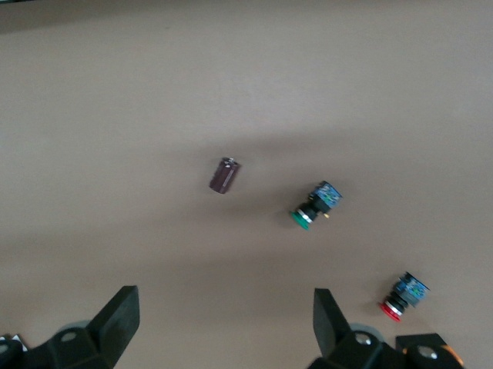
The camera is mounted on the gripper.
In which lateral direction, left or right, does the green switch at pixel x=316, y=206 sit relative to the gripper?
right
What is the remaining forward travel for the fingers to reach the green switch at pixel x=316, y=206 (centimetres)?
30.0
